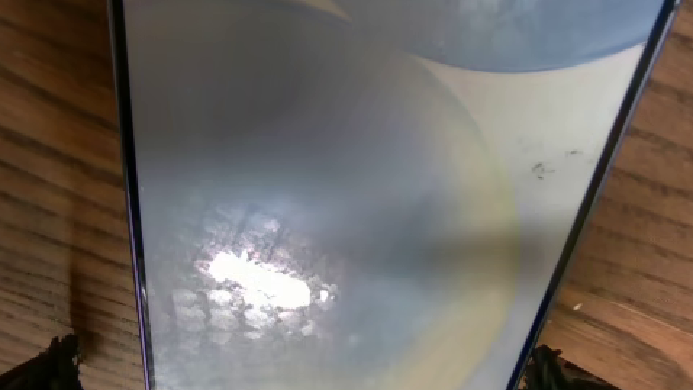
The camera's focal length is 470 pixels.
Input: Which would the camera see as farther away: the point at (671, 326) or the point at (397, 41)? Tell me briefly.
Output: I'd go with the point at (671, 326).
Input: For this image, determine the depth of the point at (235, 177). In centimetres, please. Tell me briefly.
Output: Around 8.2 cm.
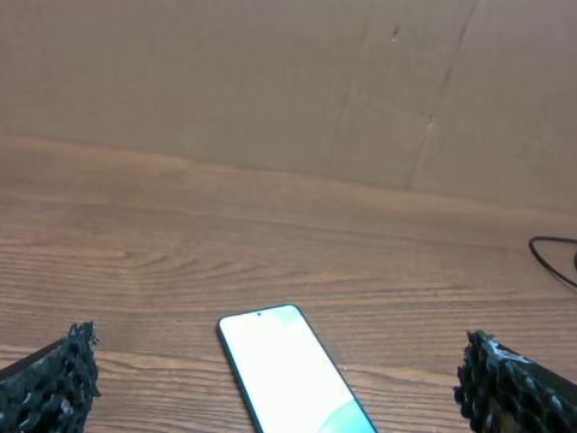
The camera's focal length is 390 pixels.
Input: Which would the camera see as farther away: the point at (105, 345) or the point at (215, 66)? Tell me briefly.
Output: I'd go with the point at (215, 66).
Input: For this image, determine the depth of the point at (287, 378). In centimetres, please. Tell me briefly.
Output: Around 28.2 cm.
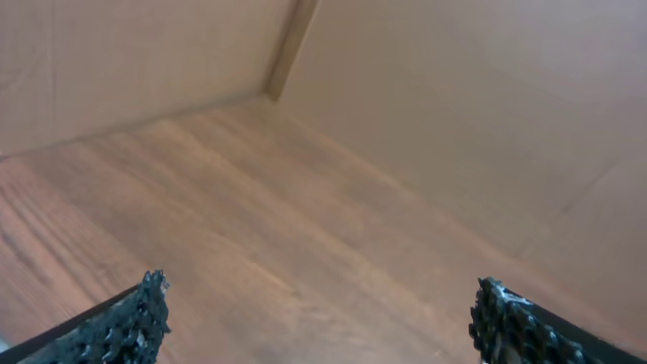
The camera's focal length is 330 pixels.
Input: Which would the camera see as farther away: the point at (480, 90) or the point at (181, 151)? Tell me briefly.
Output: I'd go with the point at (480, 90).
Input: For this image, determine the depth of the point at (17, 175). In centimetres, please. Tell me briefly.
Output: Around 47.9 cm.
